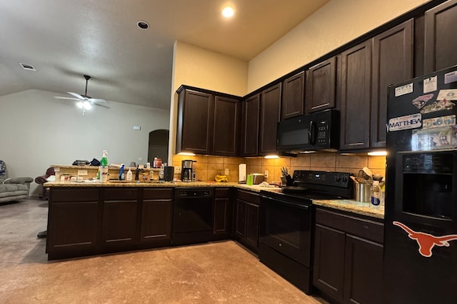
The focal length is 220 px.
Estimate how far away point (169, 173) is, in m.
3.346
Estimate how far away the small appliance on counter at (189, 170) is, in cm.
350.2
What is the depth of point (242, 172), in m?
3.787
